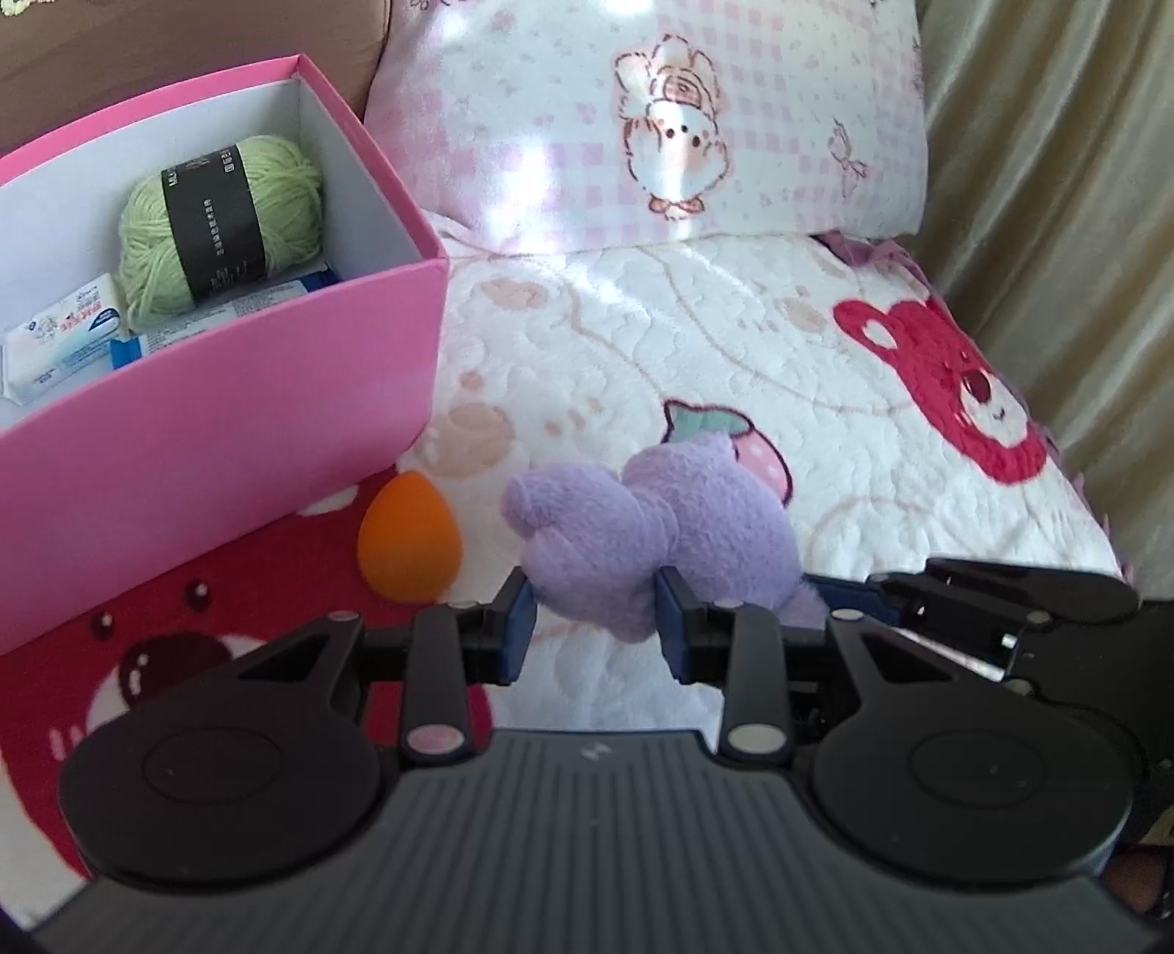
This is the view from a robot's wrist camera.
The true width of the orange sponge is 4 centimeters.
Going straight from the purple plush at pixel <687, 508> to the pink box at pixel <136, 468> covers 17 centimeters.
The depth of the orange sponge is 19 centimeters.
